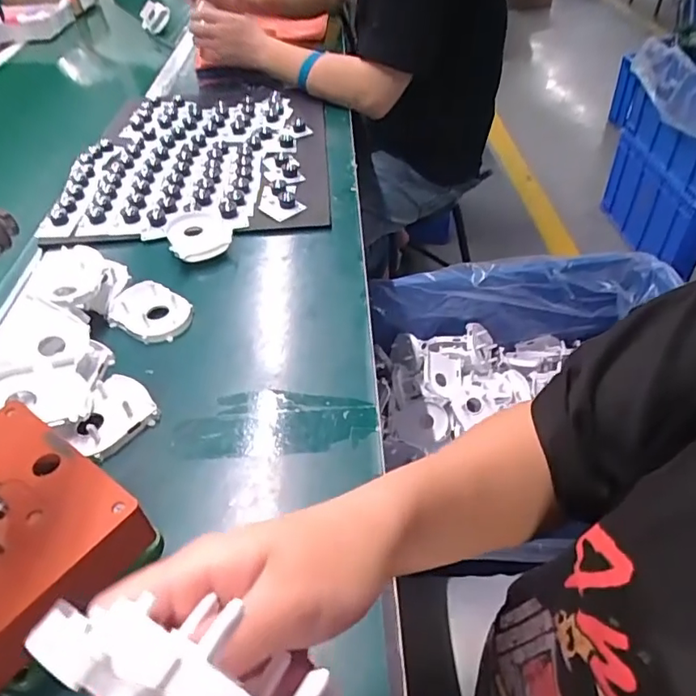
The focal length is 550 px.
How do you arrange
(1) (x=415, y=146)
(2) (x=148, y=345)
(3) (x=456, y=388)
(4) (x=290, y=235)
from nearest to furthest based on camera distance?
(2) (x=148, y=345) < (4) (x=290, y=235) < (3) (x=456, y=388) < (1) (x=415, y=146)

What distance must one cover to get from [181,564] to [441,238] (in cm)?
153.1

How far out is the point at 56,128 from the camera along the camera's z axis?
1494mm

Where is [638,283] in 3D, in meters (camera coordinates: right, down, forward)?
(0.428, -0.095, 0.810)

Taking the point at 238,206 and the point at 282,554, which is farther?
the point at 238,206

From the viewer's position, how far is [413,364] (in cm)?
87.1

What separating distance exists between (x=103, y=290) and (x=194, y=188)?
0.21 m

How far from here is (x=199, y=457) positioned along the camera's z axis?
44.7cm

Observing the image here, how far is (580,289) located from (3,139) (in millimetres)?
1417

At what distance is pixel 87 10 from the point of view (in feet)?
4.57

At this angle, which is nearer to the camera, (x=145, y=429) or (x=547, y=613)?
(x=547, y=613)

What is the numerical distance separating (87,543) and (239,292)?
318 mm

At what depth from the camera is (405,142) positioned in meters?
1.06

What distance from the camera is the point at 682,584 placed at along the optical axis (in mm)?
200

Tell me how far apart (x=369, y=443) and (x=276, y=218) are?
0.35m

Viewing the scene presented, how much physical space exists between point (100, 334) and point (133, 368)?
0.06 metres

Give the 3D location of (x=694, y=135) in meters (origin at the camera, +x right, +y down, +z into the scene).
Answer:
(0.804, -0.493, 1.273)

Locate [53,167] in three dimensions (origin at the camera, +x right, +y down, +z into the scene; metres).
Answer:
(-0.836, -0.510, 1.555)

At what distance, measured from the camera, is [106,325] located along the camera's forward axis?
0.56 meters

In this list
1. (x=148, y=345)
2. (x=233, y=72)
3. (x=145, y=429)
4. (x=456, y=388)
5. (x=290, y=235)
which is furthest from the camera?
(x=233, y=72)

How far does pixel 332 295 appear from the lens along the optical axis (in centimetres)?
58.2

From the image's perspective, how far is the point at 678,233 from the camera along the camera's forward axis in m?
1.40
